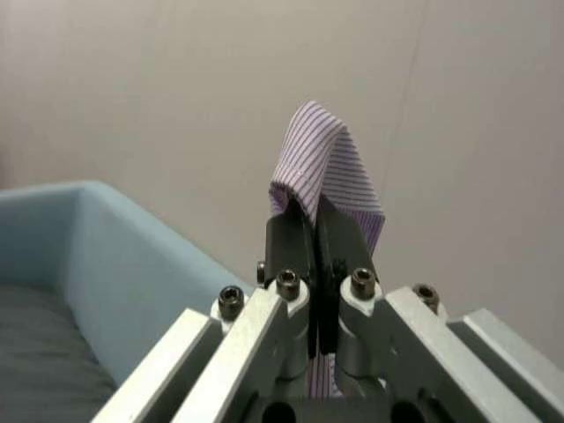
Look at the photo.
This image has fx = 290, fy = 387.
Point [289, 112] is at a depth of 76 cm.
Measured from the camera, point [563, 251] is 43 cm away.
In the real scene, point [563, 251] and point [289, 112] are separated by 58 cm, point to point.
